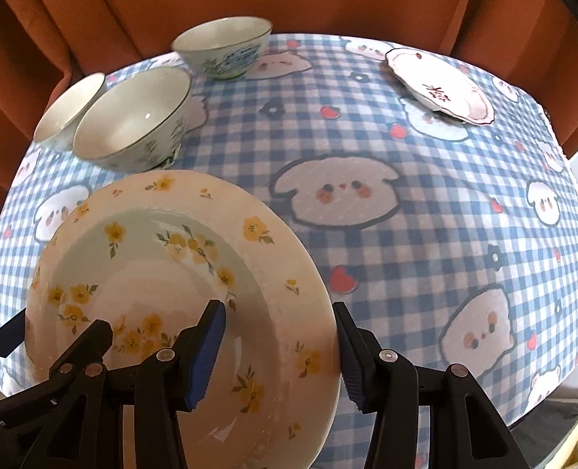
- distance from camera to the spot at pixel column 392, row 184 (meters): 0.217
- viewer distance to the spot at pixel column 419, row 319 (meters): 0.172
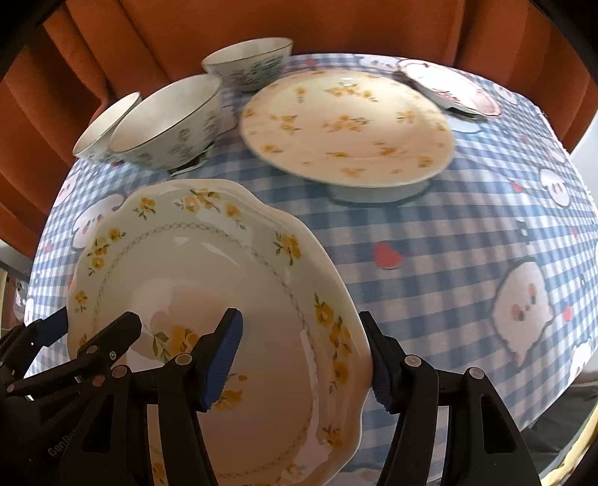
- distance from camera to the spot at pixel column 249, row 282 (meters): 0.122
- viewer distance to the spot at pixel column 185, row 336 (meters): 0.125
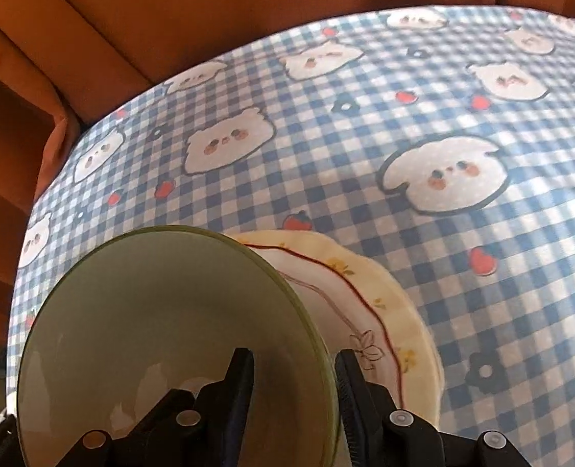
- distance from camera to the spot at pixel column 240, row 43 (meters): 0.417
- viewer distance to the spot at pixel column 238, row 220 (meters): 0.258
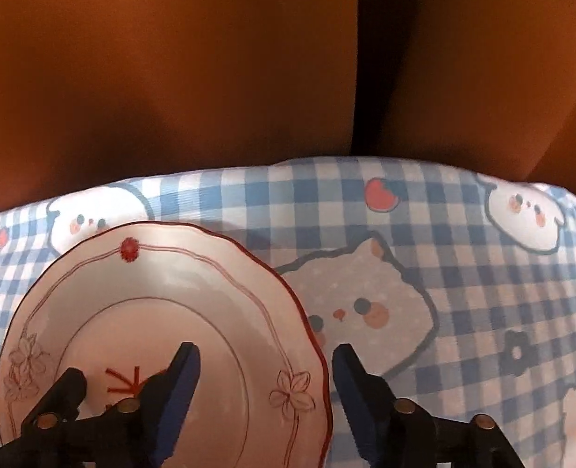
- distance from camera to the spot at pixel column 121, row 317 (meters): 0.128
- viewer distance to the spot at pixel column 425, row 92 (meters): 0.156
